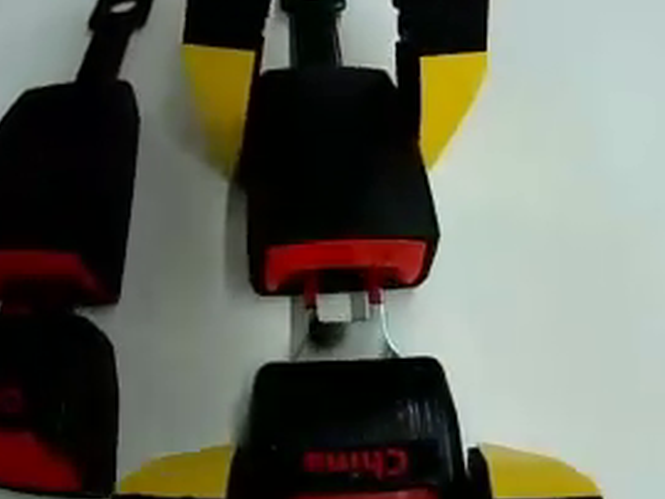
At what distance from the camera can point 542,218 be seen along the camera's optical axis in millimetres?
183

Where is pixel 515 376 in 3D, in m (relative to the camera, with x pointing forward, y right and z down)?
(0.153, 0.057, 0.040)

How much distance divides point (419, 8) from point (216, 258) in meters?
0.097

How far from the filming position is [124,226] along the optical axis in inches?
5.97

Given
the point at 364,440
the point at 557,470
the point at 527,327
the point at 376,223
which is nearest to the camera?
the point at 557,470

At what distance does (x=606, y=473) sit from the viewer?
0.455 ft

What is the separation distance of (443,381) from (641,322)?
3.64 inches

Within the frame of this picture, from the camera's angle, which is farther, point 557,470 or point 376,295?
point 376,295

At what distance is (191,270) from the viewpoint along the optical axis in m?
0.161

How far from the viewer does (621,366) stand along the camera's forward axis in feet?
0.514

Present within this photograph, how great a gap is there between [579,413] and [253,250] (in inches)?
4.43

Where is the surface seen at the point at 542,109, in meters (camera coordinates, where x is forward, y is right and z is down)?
(0.212, 0.092, -0.061)

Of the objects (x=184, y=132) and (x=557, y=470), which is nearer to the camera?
(x=557, y=470)

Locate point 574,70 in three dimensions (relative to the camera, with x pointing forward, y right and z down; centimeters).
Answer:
(22.9, 11.9, -8.8)

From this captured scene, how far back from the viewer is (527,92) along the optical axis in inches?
8.50

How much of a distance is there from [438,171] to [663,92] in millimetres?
155

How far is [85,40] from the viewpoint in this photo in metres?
0.209

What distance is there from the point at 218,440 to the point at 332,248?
0.062 metres

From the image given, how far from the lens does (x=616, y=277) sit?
17.3 centimetres

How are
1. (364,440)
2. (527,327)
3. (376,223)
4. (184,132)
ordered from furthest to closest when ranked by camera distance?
(184,132) > (527,327) > (376,223) > (364,440)

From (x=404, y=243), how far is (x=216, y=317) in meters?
0.060

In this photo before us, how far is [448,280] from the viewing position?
16.7 centimetres

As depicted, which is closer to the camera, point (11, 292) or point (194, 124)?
point (11, 292)
